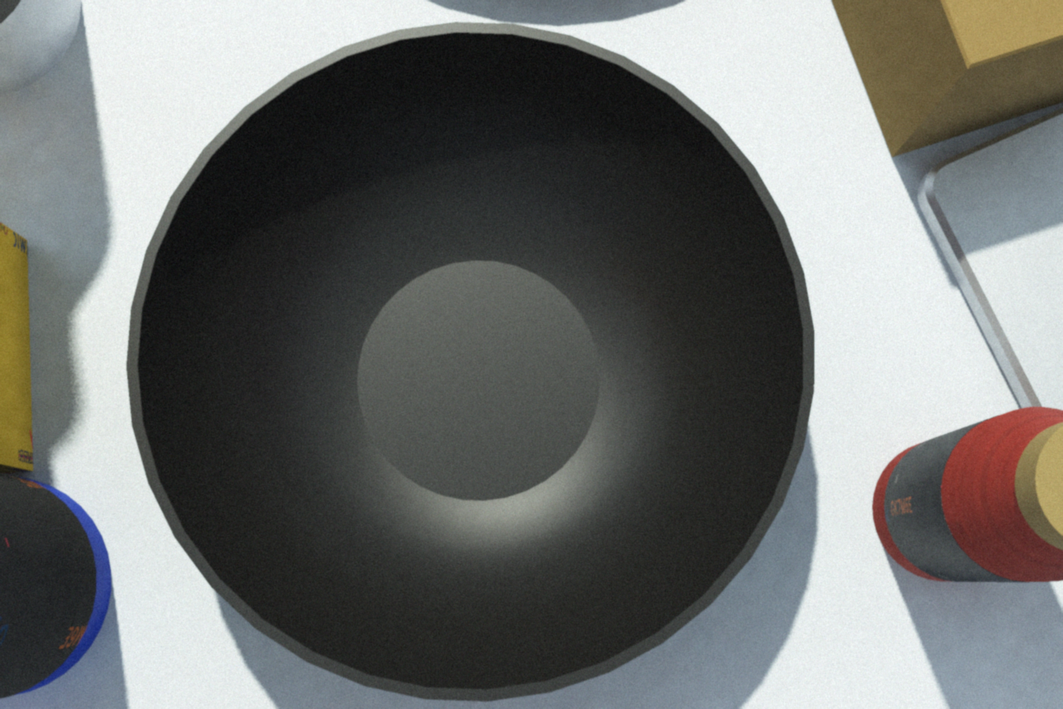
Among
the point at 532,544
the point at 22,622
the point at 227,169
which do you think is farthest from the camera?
the point at 532,544

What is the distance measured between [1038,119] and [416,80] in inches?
7.53

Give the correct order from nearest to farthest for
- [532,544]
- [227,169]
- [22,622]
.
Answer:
[22,622], [227,169], [532,544]

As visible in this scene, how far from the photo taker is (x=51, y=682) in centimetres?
41.4

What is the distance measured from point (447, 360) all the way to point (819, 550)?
4.94 inches

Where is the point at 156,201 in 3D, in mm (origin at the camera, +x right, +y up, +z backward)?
(-117, 48, -437)

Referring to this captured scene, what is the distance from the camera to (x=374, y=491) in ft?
1.368

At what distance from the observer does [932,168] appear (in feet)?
1.407

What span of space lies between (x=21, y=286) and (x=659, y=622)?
21.8cm

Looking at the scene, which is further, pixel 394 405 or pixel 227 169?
pixel 394 405

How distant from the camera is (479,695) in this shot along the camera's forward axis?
0.354 metres

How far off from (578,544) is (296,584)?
0.082 meters

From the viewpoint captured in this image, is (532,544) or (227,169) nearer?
(227,169)

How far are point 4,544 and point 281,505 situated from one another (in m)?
0.084

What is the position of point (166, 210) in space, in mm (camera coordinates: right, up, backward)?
(-97, 38, -374)

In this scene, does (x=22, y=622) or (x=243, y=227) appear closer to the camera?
(x=22, y=622)

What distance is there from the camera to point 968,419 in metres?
0.427

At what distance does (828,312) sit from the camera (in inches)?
17.01

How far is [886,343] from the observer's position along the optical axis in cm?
43.1

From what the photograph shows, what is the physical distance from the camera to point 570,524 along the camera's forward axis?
413 millimetres

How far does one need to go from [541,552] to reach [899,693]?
0.114m

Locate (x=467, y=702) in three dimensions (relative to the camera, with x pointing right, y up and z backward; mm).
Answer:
(-19, -103, -413)

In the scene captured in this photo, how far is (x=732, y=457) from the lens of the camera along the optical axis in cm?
39.2
